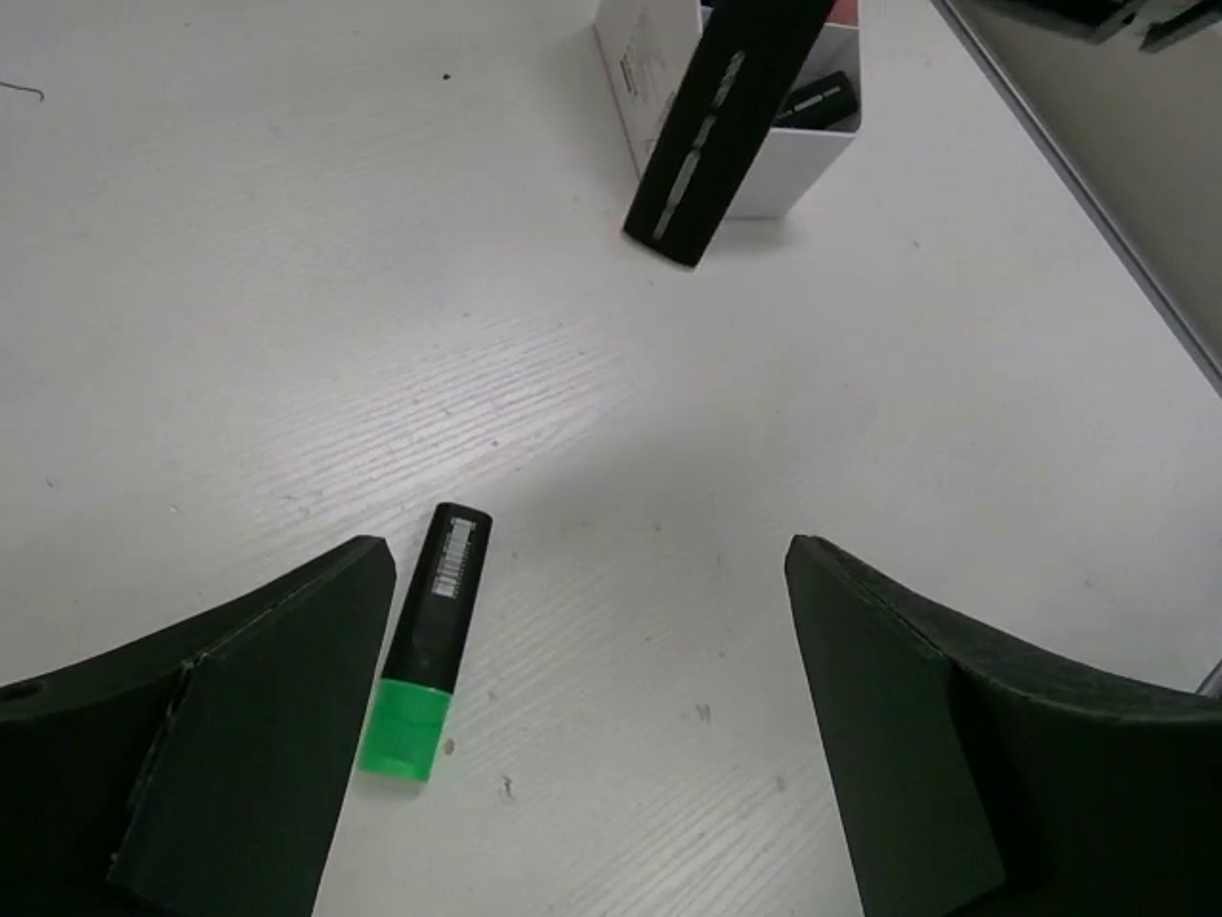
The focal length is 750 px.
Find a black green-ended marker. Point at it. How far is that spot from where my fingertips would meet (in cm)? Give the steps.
Where the fingertips would meet: at (586, 550), depth ≈ 14.9 cm
Black green-ended marker: at (434, 621), depth ≈ 28.3 cm
Forward = object depth − fingertip depth = 28.3 − 14.9 = 13.4 cm
Right of the fingertips ≈ -6.3 cm
Down from the fingertips ≈ 4.2 cm
Straight-line distance = √(forward² + right² + down²) = √(13.4² + (-6.3)² + 4.2²) = 15.4 cm
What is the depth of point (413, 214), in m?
0.35
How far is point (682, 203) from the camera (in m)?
0.20
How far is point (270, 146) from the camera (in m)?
0.34
